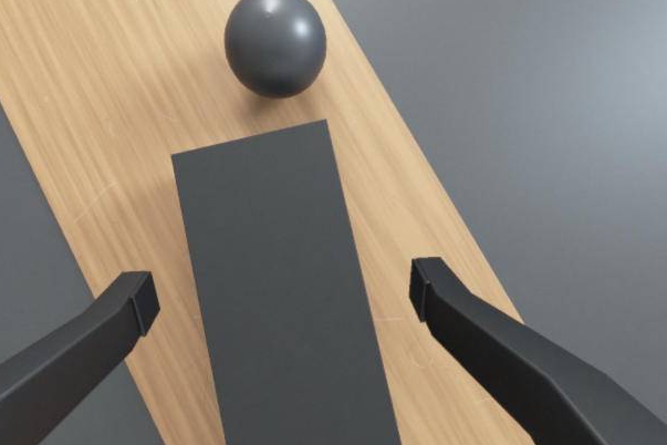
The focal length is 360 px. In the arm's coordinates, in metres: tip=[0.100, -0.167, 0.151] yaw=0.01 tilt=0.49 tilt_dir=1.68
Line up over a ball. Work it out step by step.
Ball: pixel (275, 42)
Going straight down, the gripper lands at: (299, 266)
Gap right in the image ≈ -0.006 m
Gap up in the image ≈ 0.128 m
Image right, in the arm's axes = (cos(yaw), sin(yaw)) = (cos(0.01), sin(0.01)) = (1.000, 0.010)
Image up, in the arm's axes = (-sin(yaw), cos(yaw)) = (-0.010, 1.000)
Move = gap right · image right + gap up · image up = -0.006 · (1.000, 0.010) + 0.128 · (-0.010, 1.000) = (-0.007, 0.128) m
Goal = tip + move = (0.100, -0.167) + (-0.007, 0.128) = (0.093, -0.039) m
Length of the move = √((-0.007)² + 0.128²) = 0.128 m
Lined up before moving (within 0.02 m)? 0.128 ≥ 0.02, so no
